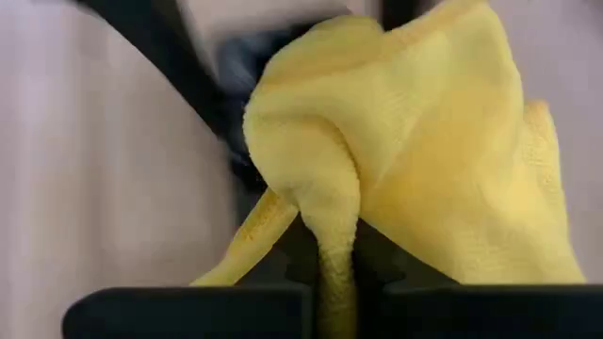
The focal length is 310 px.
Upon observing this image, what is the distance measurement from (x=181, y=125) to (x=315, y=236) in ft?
0.30

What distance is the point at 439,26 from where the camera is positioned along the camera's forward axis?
0.388 feet

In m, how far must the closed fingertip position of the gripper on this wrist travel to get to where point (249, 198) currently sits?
0.04

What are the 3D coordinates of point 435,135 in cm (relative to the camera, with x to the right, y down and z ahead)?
(5.2, -1.3, 11.6)

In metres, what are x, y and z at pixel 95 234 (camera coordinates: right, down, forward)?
(-0.083, 0.026, 0.123)

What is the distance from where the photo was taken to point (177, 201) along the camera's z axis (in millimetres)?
126

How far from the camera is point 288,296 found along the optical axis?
3.4cm

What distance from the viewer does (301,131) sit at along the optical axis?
0.306ft

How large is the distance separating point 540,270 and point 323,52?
0.11 m

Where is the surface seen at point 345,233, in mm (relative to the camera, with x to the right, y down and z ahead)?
(12, 16, 78)

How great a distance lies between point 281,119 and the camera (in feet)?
0.31

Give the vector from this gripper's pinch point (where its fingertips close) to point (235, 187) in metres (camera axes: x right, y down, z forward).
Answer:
(-0.037, -0.011, 0.018)

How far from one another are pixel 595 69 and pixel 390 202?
0.12m

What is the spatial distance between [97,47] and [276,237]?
0.467ft

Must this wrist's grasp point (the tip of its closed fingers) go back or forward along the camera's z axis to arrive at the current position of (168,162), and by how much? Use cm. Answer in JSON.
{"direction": "forward", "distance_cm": 2.2}

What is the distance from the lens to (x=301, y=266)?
63 mm

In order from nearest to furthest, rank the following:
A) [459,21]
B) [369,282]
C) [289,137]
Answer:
1. [369,282]
2. [289,137]
3. [459,21]

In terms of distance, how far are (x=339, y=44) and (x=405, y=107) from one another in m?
0.03

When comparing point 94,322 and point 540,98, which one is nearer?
point 94,322

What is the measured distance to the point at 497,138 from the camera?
0.12 m

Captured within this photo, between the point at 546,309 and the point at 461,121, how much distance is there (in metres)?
0.10

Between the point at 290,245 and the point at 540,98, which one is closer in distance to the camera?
the point at 290,245

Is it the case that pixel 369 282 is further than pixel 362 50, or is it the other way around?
pixel 362 50

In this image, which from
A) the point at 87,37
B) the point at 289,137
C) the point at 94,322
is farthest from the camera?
the point at 87,37

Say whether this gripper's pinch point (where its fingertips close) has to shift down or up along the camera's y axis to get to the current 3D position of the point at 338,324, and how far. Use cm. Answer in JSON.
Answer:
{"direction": "down", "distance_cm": 1.9}

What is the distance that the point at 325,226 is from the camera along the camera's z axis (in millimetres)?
78

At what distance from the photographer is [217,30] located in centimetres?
14.7
